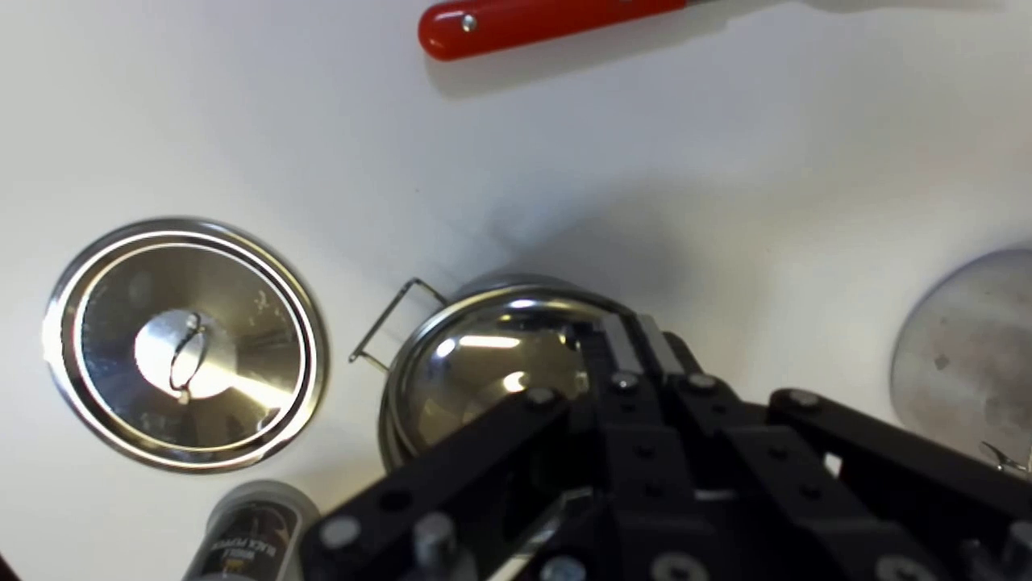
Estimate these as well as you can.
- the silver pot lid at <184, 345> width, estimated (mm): 98
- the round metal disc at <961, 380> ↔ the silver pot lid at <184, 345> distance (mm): 276
